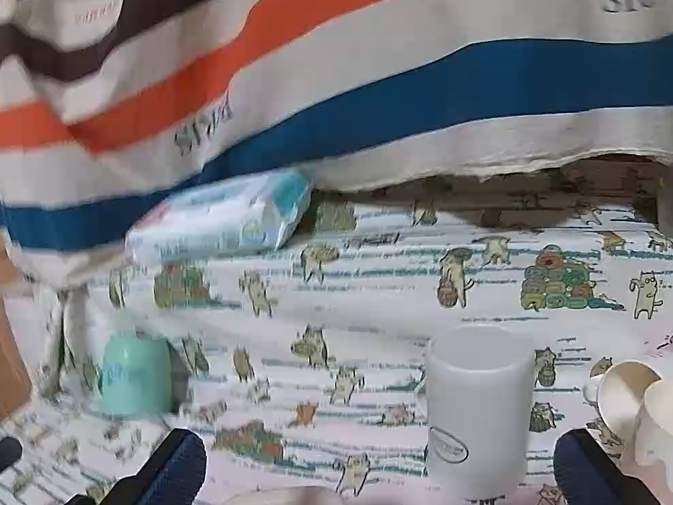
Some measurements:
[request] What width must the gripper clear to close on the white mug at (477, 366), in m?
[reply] Looks like 0.071 m.
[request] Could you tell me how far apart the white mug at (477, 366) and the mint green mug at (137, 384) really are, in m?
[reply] Roughly 0.364 m.
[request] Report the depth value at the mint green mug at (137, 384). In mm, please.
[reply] The depth is 401 mm.
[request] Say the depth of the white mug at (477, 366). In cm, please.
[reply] It's about 25.5 cm away.
